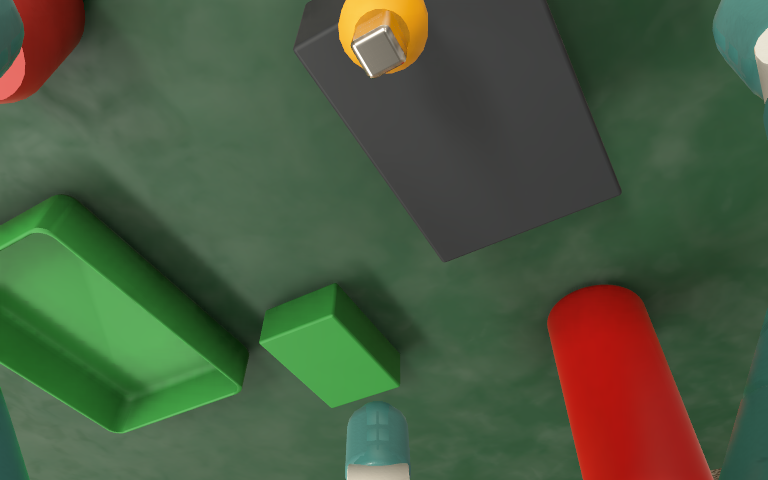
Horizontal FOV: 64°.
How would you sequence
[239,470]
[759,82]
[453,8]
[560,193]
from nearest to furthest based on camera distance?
[759,82], [453,8], [560,193], [239,470]

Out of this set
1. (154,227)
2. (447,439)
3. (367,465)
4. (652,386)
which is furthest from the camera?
(447,439)

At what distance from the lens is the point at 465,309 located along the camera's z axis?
430 millimetres

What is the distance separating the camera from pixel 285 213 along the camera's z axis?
0.37 metres

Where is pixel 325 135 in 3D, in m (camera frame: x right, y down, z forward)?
(-0.032, -0.057, 0.337)

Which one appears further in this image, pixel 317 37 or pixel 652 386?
pixel 652 386

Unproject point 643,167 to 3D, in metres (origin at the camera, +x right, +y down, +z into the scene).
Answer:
(0.146, -0.041, 0.348)

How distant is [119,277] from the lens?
372 millimetres

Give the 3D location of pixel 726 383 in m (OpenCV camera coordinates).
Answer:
(0.269, 0.113, 0.484)

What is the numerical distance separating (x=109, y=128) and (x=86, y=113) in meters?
0.01

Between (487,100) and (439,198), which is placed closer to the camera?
(487,100)

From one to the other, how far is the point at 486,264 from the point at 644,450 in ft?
0.46

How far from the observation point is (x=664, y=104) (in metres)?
0.32

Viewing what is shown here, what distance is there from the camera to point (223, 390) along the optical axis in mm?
450

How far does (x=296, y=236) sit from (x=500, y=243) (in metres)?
0.13

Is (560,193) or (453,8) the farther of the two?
(560,193)

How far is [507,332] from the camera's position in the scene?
44.6cm

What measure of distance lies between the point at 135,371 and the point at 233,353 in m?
0.10

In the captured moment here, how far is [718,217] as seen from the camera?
0.37 meters

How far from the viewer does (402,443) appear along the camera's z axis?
172 millimetres

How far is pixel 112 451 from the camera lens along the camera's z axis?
0.57 meters

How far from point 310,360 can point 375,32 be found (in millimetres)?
300

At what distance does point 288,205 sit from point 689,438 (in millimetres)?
258
